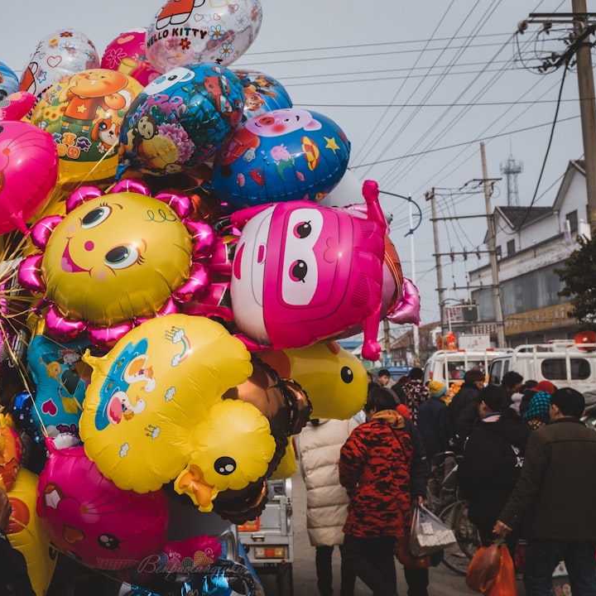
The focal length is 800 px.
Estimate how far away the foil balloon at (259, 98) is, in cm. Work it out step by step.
Edges: (243, 112), (292, 104)
Actual span ≈ 27.9 cm
Span in the image = √((292 − 243)² + (112 − 104)²) = 50 px
Depth = focal length × actual span / span in the image = 800 × 27.9 / 50 = 446.4 cm
